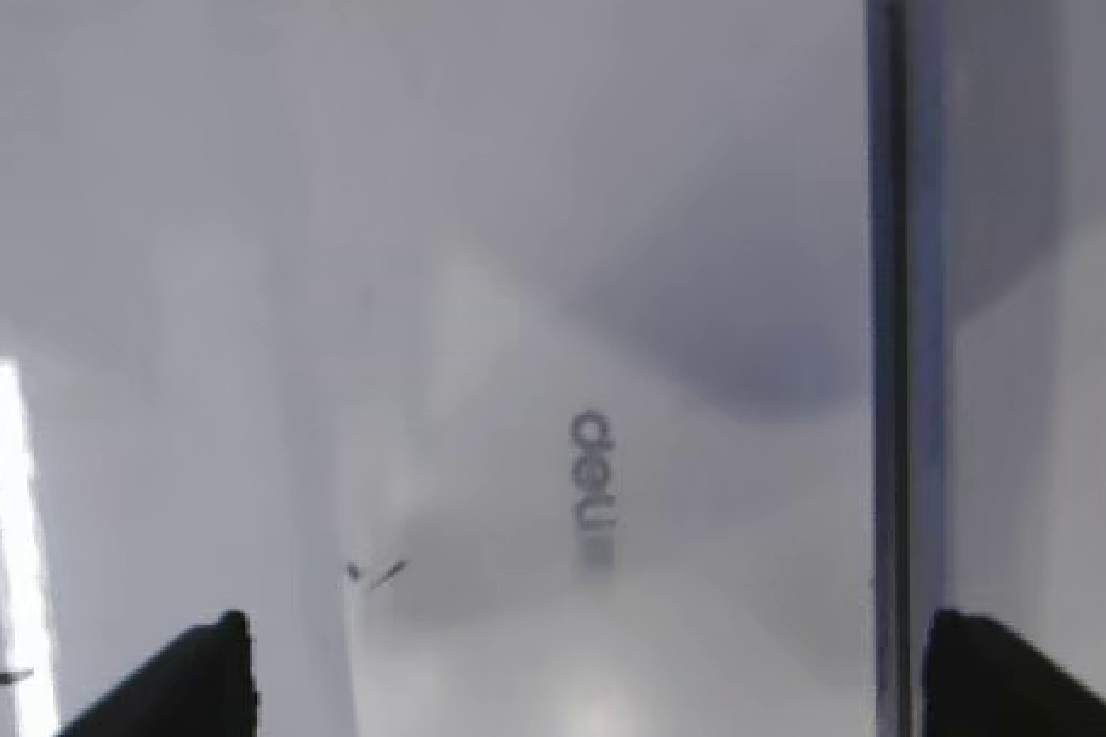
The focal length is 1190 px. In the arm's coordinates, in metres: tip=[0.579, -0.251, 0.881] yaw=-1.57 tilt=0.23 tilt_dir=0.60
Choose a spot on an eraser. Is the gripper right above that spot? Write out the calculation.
Eraser: at (600, 469)
Where the gripper would land: (598, 629)
Offset right in the picture ≈ 0.000 m
Offset up in the picture ≈ 0.020 m
Picture right, in the arm's axes = (cos(yaw), sin(yaw)) = (cos(-1.57), sin(-1.57)) = (0.001, -1.000)
Picture up, in the arm's axes = (-sin(yaw), cos(yaw)) = (1.000, 0.001)
Move = offset right × picture right + offset up × picture up = 0.000 × (0.001, -1.000) + 0.020 × (1.000, 0.001) = (0.020, 0.000) m
Target = tip + move = (0.579, -0.251) + (0.020, 0.000) = (0.599, -0.251) m
Distance to move = √(0.020² + 0.000²) = 0.02000 m
Lined up (within 0.02 m)? 0.02000 ≥ 0.02, so no
